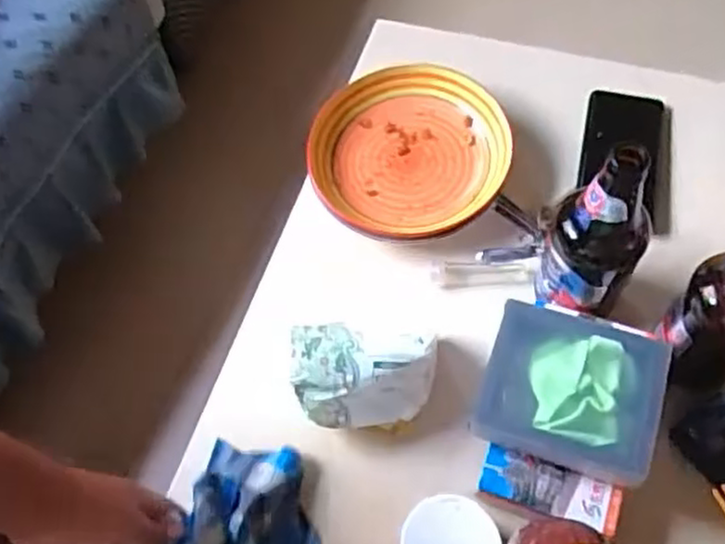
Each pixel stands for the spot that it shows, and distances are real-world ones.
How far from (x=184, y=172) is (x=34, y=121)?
0.37m

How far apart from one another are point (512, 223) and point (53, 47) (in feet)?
2.40

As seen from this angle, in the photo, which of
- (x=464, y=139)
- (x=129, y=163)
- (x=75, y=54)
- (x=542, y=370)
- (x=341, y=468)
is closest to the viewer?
(x=542, y=370)

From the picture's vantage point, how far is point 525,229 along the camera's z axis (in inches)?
27.69

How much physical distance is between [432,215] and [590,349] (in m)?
0.22

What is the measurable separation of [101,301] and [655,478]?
0.97m

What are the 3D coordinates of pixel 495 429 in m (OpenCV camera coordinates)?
(0.098, 0.116, 0.528)

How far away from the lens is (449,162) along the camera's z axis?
2.410 ft

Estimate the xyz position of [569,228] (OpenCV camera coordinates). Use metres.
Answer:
(0.167, -0.035, 0.577)

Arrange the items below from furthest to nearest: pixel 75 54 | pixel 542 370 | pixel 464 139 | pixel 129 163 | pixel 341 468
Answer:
pixel 129 163 → pixel 75 54 → pixel 464 139 → pixel 341 468 → pixel 542 370

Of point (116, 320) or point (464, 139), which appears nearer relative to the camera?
point (464, 139)

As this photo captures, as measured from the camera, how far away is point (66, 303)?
3.901ft

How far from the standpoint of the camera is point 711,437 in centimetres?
55.4

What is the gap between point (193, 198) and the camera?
139.1 cm

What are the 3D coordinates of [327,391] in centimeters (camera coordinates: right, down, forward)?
(-2.8, 9.6, 57.6)

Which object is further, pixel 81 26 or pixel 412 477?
pixel 81 26

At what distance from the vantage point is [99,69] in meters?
1.07

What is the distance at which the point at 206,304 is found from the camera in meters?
1.39

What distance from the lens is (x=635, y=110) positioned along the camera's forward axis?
0.78m

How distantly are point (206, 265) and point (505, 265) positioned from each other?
825 millimetres

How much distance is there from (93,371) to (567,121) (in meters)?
0.90

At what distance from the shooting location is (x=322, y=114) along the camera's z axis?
748 millimetres

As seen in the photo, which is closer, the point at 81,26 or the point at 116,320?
the point at 81,26
